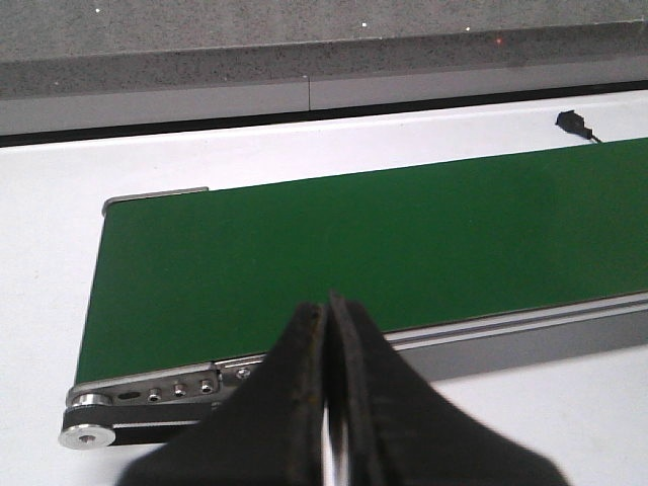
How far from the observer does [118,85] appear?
0.518 m

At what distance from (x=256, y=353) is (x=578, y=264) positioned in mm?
220

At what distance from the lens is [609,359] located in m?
0.362

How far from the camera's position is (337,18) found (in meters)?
0.549

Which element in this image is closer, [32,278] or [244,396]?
[244,396]

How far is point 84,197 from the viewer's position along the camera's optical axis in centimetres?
48.7

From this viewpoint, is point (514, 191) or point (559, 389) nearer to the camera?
point (559, 389)

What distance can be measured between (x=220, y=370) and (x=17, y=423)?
0.158m

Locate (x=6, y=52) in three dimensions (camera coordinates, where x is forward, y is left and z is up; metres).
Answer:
(0.494, 0.315, 0.167)

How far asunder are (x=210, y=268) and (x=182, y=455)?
0.926 ft

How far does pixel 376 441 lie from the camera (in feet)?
0.215

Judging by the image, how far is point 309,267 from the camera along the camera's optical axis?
0.335 meters

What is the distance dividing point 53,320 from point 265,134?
0.940 feet

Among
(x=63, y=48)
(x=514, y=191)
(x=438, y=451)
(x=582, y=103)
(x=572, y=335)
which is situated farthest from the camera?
(x=582, y=103)

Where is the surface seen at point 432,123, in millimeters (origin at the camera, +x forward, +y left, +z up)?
(574, -125, 112)

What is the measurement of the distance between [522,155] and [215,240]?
0.263 meters

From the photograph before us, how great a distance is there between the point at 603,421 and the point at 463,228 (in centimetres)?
15.5

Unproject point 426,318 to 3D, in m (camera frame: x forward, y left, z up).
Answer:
(0.307, -0.063, -0.060)

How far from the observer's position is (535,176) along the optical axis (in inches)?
15.78

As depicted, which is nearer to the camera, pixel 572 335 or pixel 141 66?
pixel 572 335

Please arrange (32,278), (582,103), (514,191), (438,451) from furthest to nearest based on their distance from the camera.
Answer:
(582,103)
(32,278)
(514,191)
(438,451)

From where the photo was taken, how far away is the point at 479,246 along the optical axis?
0.348 meters

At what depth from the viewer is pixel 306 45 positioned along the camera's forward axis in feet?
1.682
